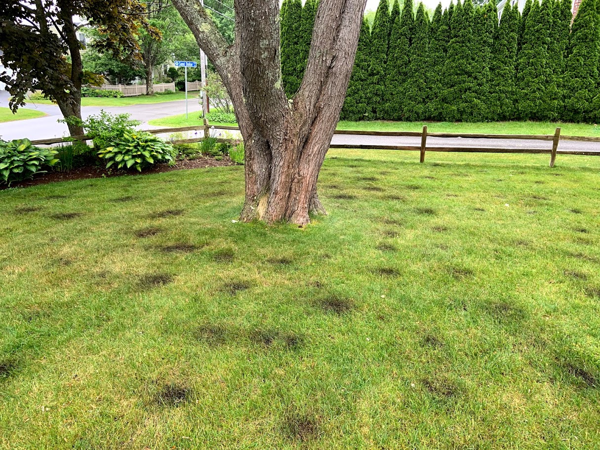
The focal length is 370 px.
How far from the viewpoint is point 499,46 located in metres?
14.4

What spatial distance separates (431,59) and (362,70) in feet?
9.09

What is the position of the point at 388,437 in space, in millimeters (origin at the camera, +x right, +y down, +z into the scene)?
(453, 1090, 1906)

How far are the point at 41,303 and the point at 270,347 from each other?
201 cm

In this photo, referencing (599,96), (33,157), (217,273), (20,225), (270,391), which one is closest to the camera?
(270,391)

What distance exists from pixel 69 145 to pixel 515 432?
8.79m

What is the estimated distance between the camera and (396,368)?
7.82ft

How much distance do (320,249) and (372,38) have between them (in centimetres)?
1421

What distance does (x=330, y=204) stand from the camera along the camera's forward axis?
5922 mm

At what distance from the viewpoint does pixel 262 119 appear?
4.33 metres

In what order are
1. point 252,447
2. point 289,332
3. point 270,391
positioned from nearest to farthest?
point 252,447
point 270,391
point 289,332

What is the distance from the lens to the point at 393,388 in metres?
2.21

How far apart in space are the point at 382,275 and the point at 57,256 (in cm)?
343

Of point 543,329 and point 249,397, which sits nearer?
point 249,397

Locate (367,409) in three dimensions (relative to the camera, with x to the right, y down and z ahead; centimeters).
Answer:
(38, 103, 207)

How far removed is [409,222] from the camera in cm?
518

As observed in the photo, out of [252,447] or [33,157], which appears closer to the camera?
[252,447]

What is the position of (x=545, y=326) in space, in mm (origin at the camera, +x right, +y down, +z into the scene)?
(1869, 770, 2830)

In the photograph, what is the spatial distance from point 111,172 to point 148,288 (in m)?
5.44

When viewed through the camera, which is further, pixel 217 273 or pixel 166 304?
pixel 217 273

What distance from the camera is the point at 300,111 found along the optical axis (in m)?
4.50

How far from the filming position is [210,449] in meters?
1.85

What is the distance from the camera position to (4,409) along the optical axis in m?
2.05
